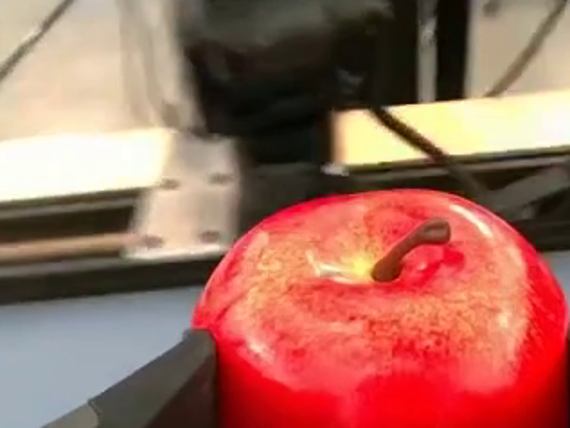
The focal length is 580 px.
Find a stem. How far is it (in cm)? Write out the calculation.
Pixel: (398, 252)
Edges: (371, 277), (447, 223)
Apparent span = √((447 - 371)² + (277 - 223)²) = 93 px
Real span ≈ 1.7 cm
Distance = focal length × real span / apparent span = 580 × 1.7 / 93 = 10.6 cm
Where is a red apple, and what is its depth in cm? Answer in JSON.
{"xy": [380, 383], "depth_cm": 8.5}
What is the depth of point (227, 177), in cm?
33.0
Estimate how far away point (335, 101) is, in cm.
27.0
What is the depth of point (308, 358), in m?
0.087
